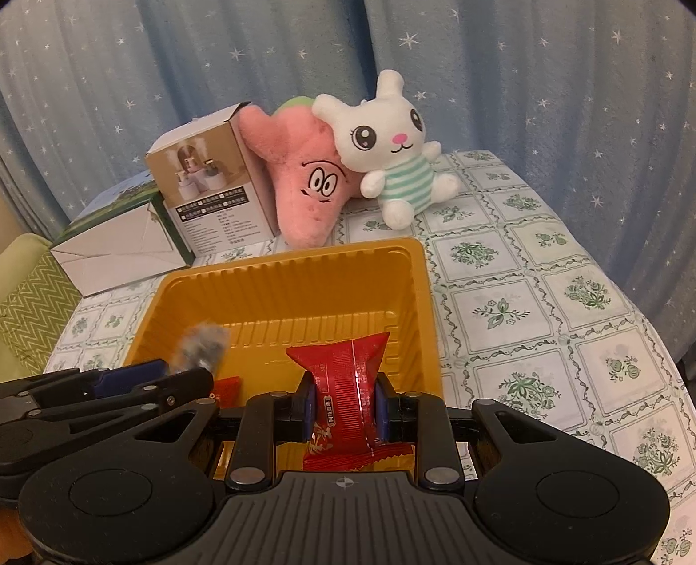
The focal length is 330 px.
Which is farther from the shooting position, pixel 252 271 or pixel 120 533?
pixel 252 271

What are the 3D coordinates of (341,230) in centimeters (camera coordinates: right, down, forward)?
(-0.9, -6.8, 42.8)

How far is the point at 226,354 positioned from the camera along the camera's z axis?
31.4 centimetres

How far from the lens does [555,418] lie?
20.2 cm

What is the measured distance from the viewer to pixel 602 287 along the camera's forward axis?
268 mm

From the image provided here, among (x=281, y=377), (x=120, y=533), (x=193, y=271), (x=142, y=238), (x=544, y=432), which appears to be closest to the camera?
(x=120, y=533)

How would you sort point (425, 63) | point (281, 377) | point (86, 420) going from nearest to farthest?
point (86, 420) → point (281, 377) → point (425, 63)

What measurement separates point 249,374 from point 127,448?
0.246 metres

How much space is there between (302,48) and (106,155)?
2.196 feet

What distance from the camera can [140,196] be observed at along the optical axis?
0.392 metres

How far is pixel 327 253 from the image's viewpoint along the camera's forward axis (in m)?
0.285

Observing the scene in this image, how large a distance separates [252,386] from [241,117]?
312mm

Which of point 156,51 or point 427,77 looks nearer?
point 427,77

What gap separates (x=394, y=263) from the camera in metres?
0.279

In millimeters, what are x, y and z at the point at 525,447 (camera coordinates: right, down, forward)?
(40, 36, 60)

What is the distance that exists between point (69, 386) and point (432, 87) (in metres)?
0.593

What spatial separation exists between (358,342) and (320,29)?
51.4cm

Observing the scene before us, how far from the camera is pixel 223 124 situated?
0.343 m

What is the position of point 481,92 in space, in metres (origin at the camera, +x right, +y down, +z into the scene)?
(0.237, -0.342, 0.487)

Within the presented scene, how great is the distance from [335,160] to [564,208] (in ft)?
1.800

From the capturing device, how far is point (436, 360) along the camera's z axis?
7.72 inches

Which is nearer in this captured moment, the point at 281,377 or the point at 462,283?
the point at 281,377

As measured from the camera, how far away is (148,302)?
41.5 cm
